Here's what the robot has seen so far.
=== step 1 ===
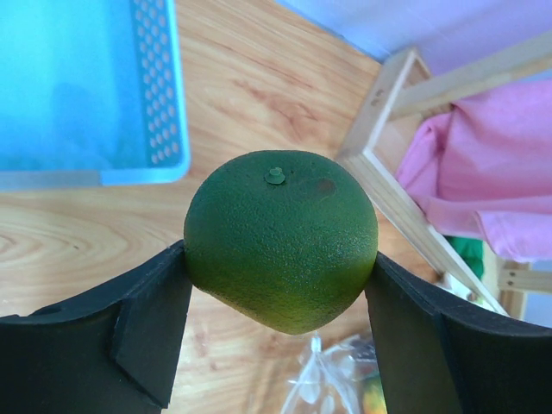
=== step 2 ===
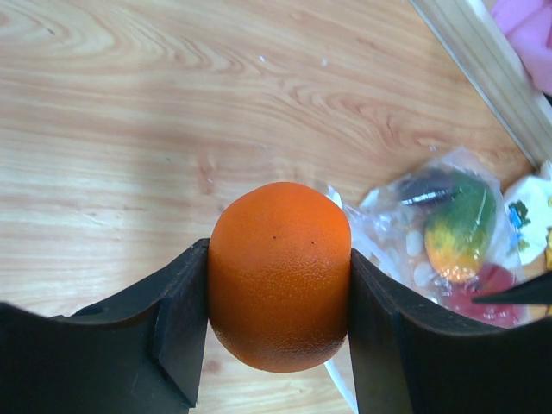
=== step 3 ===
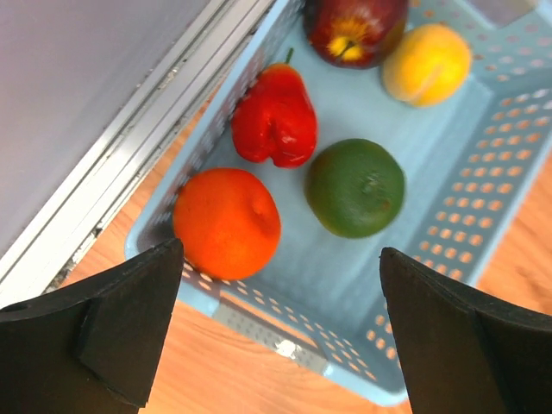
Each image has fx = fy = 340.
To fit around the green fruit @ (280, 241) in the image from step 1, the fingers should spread 3 in.
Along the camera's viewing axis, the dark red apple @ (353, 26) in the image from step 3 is 9 in out.
